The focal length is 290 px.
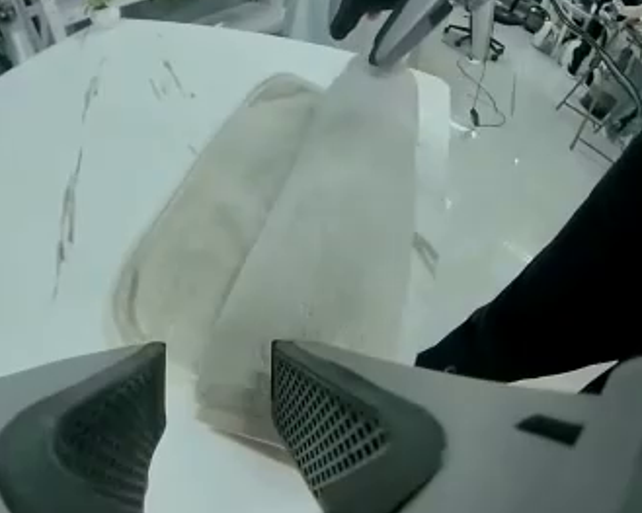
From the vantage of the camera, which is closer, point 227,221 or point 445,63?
point 227,221

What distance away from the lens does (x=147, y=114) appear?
0.833 ft

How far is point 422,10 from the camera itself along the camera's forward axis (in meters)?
0.19

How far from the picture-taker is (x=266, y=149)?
252 millimetres

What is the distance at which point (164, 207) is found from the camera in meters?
0.20

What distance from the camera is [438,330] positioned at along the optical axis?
1078 millimetres

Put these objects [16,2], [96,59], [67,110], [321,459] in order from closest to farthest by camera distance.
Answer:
[321,459], [67,110], [96,59], [16,2]

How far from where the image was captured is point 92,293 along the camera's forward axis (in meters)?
0.16

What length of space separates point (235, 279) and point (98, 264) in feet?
0.33

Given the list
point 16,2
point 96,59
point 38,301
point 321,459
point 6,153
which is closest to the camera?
point 321,459

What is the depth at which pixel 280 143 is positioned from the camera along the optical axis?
0.26m

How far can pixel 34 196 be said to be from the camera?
17.5 cm

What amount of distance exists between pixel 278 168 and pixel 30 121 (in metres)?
0.32

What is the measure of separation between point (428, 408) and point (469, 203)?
153.2cm

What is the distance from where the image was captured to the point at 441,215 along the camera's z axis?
0.26 metres

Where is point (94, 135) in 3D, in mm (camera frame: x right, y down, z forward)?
(-228, -122, 224)

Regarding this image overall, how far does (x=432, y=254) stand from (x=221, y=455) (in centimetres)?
19.2

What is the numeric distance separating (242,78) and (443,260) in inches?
43.70

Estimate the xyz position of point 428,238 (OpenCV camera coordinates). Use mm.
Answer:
(84, -12, 240)

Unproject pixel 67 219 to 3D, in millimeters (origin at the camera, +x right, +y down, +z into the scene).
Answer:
(-199, -23, 176)

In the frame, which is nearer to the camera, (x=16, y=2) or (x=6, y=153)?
(x=6, y=153)

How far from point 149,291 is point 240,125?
0.607 ft

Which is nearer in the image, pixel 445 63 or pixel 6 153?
pixel 6 153
